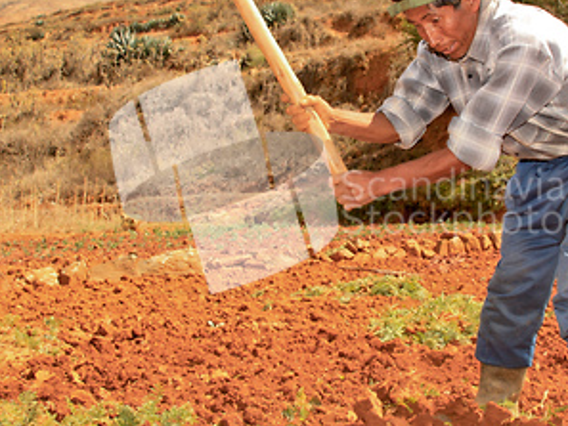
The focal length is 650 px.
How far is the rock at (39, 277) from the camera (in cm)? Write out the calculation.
Edge pixels: (24, 277), (58, 275)
True span: about 27.8 cm
Span in pixels = sqrt((58 - 24)^2 + (277 - 275)^2) = 34 px
Depth = focal length * true span / span in pixels = 650 * 27.8 / 34 = 531.5 cm
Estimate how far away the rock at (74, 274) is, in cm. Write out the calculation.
Edge pixels: (59, 272), (87, 272)
True span: about 23.0 cm
Span in pixels = 87 - 59 = 28 px
Depth = focal length * true span / span in pixels = 650 * 23.0 / 28 = 533.9 cm
